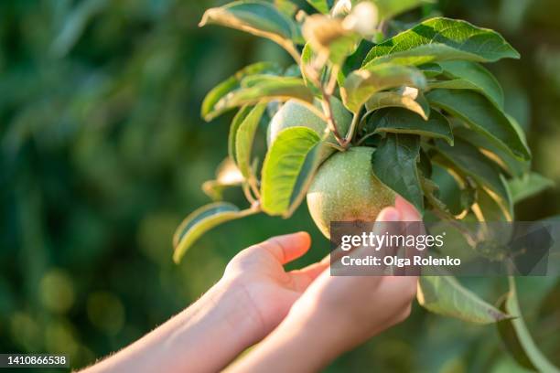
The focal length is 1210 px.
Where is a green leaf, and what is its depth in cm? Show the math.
Pixel: (442, 45)
Edge pixels: (371, 50), (506, 41)
Apparent size = √((506 − 371)² + (50 − 41)²) = 135 px
Actual size ≈ 7.6 cm
Distance from the camera = focal length × actual size / apparent size = 1210 × 7.6 / 135 = 68.1 cm
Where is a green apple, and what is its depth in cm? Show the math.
Pixel: (347, 190)
Edge pixels: (312, 218), (374, 150)
Apparent size = √((374 − 312)² + (218 − 150)²) = 92 px
Actual size ≈ 5.2 cm
Distance from the camera = focal length × actual size / apparent size = 1210 × 5.2 / 92 = 68.4 cm
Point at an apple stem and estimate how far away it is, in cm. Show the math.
Pixel: (352, 128)
Edge pixels: (344, 147), (361, 105)
Apparent size = √((361 − 344)² + (147 − 105)²) = 45 px
Actual size ≈ 2.6 cm
Distance from the camera = focal length × actual size / apparent size = 1210 × 2.6 / 45 = 69.9 cm
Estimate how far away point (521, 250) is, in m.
0.770
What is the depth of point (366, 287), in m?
0.680
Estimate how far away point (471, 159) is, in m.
0.746
